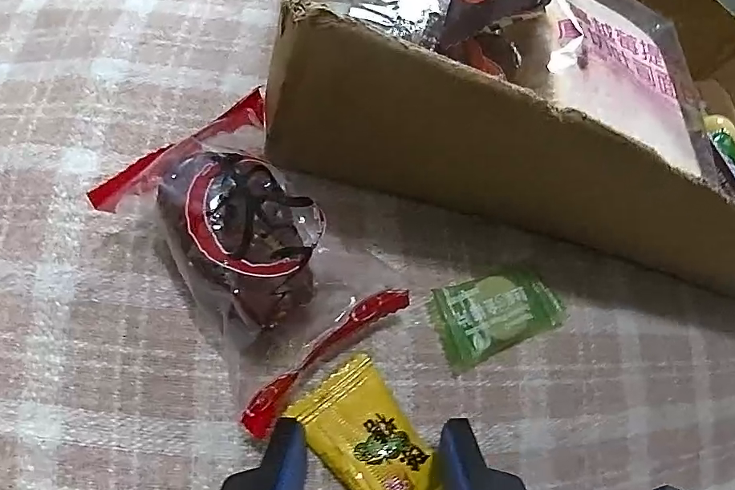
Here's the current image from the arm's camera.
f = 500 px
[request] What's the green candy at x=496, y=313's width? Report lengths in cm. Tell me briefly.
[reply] Edge to edge, the green candy at x=496, y=313 spans 2.4 centimeters.
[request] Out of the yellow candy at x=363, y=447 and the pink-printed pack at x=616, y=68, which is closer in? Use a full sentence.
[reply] Of the yellow candy at x=363, y=447 and the pink-printed pack at x=616, y=68, nearest the camera position is the yellow candy.
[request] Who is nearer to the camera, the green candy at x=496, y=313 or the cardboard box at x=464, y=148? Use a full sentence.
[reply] Of the green candy at x=496, y=313 and the cardboard box at x=464, y=148, the camera is closer to the cardboard box.
